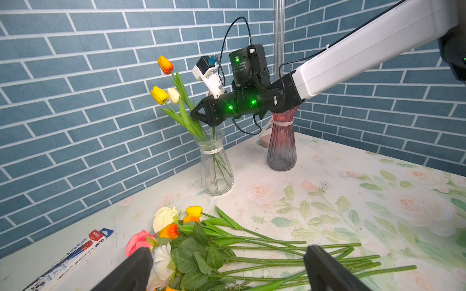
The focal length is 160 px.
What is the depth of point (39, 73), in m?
0.387
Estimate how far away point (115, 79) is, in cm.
47.9
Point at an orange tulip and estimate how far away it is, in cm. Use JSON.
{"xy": [169, 232], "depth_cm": 35.7}
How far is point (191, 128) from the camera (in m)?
0.446
